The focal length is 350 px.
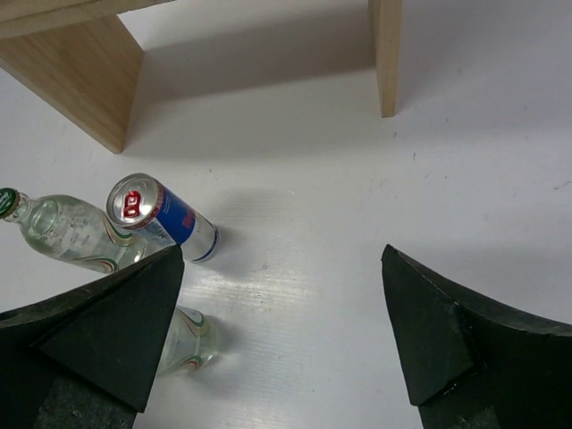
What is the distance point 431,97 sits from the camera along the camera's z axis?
1.406 feet

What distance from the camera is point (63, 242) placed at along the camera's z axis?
0.33 m

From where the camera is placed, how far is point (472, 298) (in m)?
0.09

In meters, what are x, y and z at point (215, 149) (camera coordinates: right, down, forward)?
(-0.104, -0.085, 0.472)

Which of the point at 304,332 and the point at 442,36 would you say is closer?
the point at 304,332

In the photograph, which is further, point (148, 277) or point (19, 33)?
point (19, 33)

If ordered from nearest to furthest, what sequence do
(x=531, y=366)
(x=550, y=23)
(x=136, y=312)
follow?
1. (x=531, y=366)
2. (x=136, y=312)
3. (x=550, y=23)

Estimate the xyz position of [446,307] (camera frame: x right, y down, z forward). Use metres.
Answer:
(0.037, 0.023, 0.085)

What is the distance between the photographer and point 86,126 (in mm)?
450

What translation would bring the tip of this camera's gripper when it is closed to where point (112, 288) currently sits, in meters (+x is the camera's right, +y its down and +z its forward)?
(-0.045, 0.002, -0.053)

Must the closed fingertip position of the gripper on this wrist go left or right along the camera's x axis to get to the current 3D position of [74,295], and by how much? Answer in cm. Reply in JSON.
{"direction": "left", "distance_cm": 5.2}

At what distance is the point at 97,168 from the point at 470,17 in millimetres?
556

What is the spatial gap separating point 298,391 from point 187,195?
0.883ft

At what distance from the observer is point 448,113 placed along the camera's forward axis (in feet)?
1.36

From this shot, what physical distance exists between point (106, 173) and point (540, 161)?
54.6cm

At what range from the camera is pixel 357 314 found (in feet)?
1.17

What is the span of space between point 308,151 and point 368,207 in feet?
0.35

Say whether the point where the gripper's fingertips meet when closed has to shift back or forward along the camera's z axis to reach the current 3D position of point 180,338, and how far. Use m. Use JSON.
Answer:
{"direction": "forward", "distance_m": 0.145}

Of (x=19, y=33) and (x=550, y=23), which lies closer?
(x=19, y=33)

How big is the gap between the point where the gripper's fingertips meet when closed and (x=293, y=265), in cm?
24.3

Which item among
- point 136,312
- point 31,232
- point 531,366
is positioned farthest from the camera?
point 31,232

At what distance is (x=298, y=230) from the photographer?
0.40 m

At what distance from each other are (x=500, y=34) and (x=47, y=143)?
67.2 cm

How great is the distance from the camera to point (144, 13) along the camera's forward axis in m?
0.62

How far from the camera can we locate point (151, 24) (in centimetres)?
60.3

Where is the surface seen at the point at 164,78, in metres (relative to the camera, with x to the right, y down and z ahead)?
(-0.202, -0.210, 0.546)

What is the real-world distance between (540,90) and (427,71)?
128mm
